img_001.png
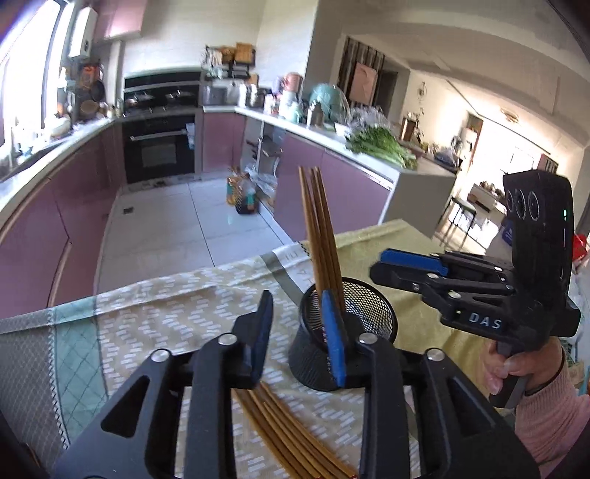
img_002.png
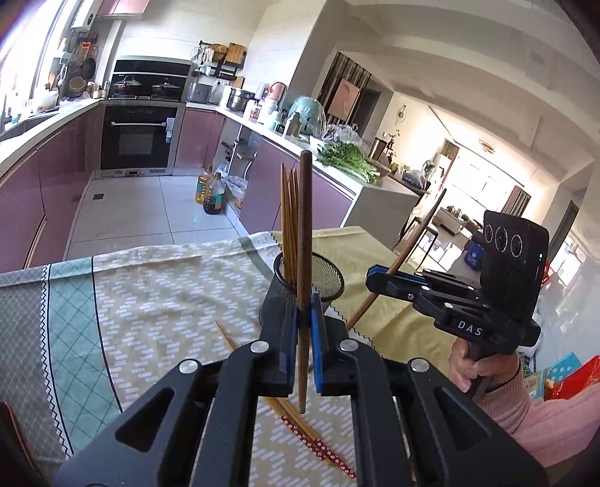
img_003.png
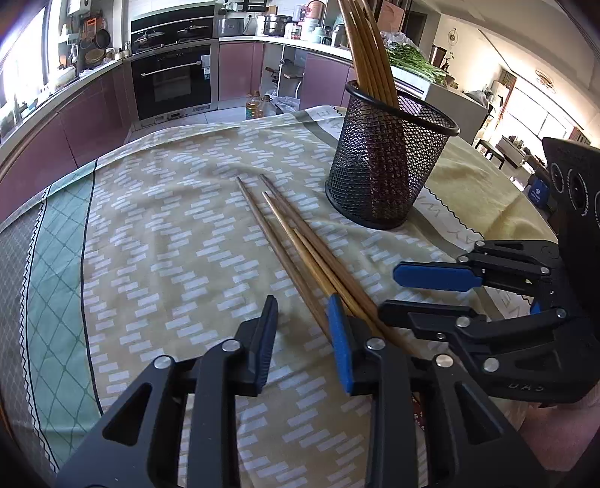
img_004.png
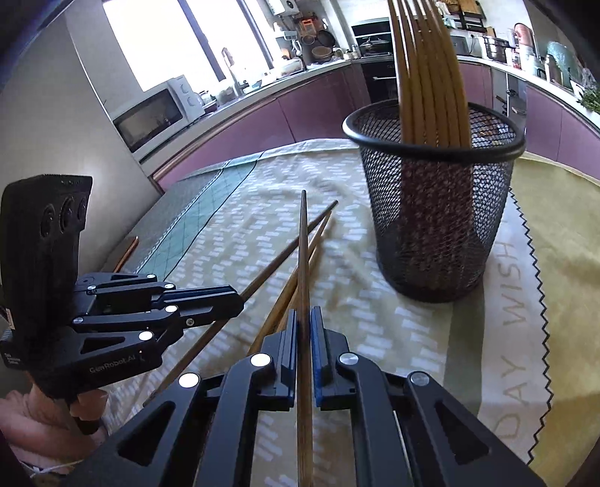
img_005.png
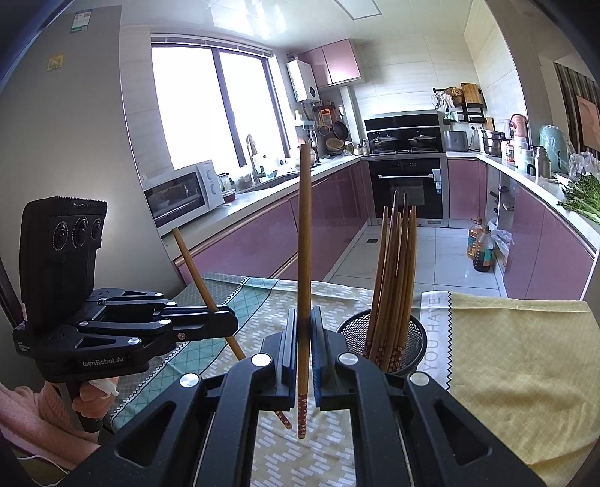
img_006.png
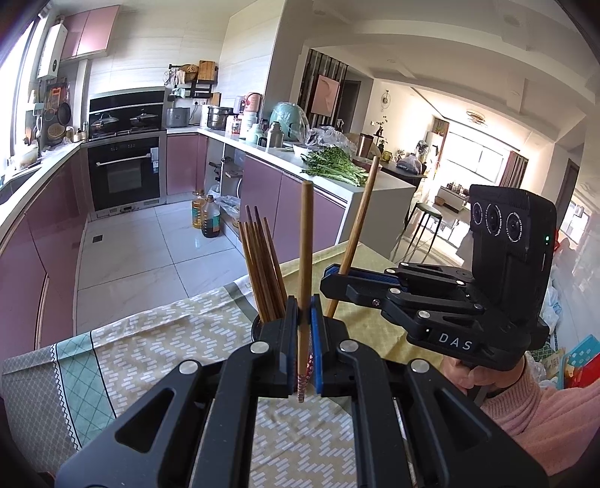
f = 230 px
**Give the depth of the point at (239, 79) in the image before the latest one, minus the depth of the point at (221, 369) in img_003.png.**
1.56m

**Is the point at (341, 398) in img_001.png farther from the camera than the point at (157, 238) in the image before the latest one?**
nope

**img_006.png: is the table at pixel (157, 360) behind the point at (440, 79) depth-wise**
nope

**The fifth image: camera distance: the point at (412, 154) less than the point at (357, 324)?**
nope

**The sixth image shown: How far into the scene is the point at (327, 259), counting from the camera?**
roughly 0.54m

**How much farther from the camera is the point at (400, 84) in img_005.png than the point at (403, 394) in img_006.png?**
1.86m

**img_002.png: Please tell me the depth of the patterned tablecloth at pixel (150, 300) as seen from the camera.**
roughly 0.25m

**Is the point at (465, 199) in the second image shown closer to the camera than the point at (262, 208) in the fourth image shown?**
nope

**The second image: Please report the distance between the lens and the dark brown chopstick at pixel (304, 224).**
roughly 0.11m

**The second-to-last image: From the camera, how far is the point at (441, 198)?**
roughly 1.95m

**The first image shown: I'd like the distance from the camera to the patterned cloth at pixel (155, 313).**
roughly 0.23m

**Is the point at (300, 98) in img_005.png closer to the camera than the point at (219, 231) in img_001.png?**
nope

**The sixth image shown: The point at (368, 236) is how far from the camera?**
roughly 1.03m

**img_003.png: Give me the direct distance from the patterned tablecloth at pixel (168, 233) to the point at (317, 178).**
roughly 0.14m

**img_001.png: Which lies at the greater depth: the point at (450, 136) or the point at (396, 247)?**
the point at (450, 136)

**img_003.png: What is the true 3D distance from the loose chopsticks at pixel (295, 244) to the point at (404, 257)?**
roughly 0.08m

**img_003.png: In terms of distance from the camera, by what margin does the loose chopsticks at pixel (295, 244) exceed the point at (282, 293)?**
roughly 0.02m

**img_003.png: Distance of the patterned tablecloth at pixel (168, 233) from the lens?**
roughly 0.15m

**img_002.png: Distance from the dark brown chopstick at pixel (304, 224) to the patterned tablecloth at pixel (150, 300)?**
roughly 0.26m

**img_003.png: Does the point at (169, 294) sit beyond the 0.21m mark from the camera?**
nope

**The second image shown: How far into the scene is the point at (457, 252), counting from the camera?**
roughly 3.85m

